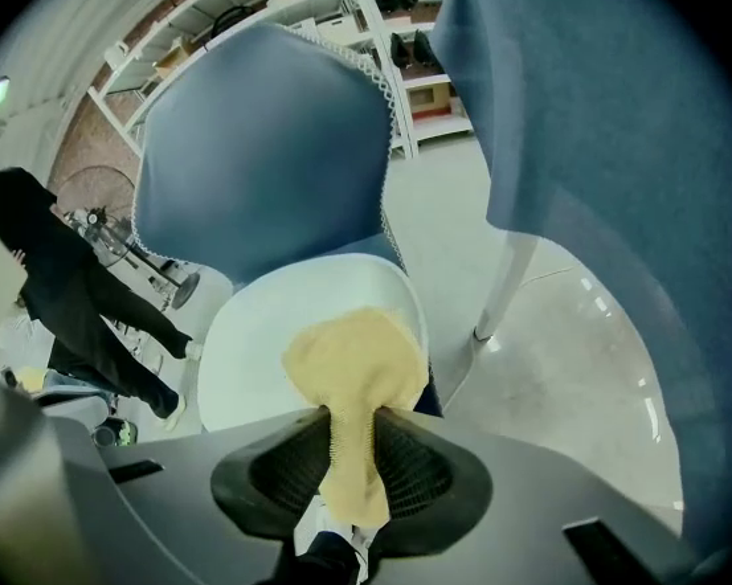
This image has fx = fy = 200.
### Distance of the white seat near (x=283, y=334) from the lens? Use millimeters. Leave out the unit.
294

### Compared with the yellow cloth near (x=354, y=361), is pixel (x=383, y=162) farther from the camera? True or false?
true

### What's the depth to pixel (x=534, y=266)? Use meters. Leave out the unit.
0.698

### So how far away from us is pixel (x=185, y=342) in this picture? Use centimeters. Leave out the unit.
89.8

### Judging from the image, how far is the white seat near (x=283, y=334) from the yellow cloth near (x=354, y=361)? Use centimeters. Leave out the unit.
22.8

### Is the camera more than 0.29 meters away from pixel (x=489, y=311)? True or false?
true

